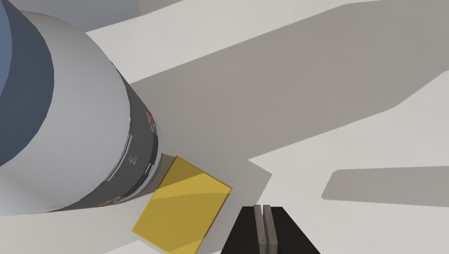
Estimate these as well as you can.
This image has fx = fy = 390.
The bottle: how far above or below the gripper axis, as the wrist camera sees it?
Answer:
4.3 cm up
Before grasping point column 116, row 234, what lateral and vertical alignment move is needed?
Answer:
5.1 cm to the left, then 1.6 cm down
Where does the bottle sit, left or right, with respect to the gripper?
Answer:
left
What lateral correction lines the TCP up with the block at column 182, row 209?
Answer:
2.6 cm to the left
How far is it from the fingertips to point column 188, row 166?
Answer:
3.1 cm
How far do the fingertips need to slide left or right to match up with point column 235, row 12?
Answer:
0.8 cm to the left
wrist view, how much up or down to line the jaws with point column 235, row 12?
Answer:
6.2 cm up
